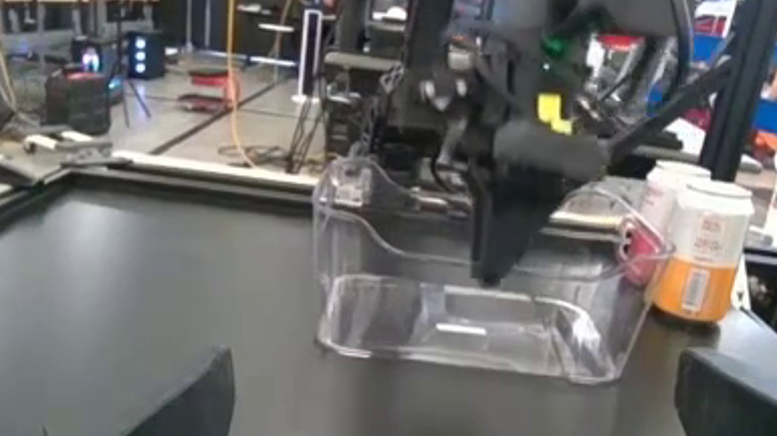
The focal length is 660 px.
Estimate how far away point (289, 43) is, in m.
4.225
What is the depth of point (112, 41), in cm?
406.8
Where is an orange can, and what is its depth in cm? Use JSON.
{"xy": [715, 204], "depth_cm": 60.2}
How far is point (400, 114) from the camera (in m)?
0.682
